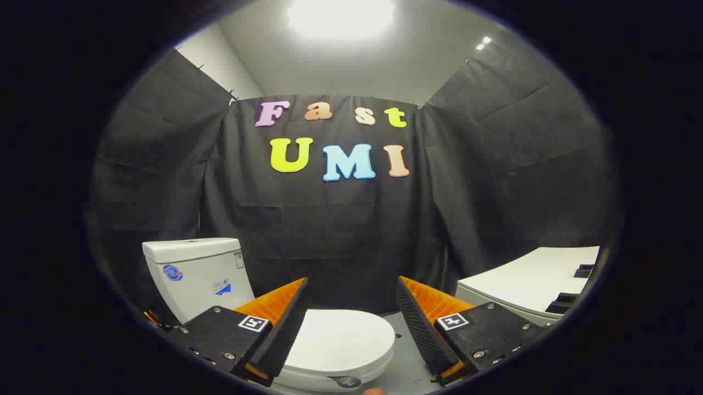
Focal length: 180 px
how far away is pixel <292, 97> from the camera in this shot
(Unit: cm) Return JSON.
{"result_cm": 144.5}
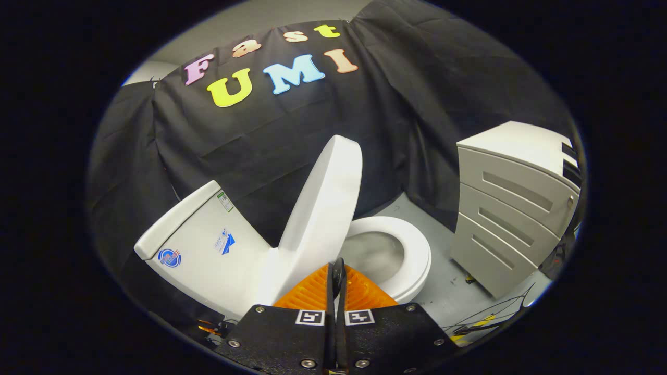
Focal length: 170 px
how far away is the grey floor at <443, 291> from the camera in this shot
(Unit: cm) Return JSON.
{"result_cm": 46.1}
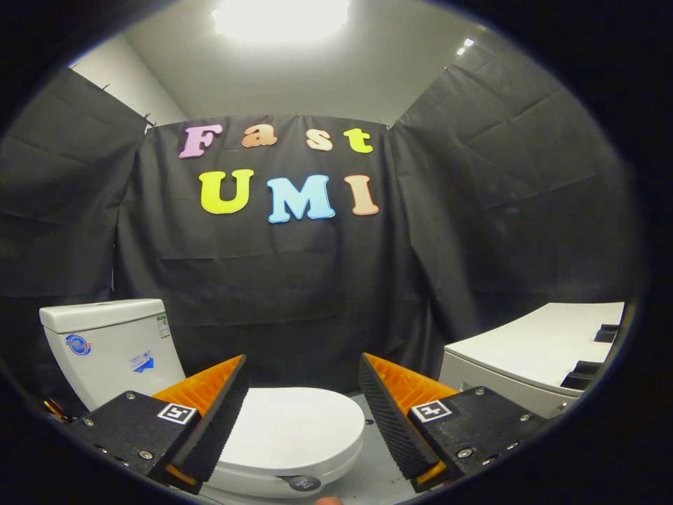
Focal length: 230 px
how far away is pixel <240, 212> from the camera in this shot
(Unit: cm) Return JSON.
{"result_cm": 119.4}
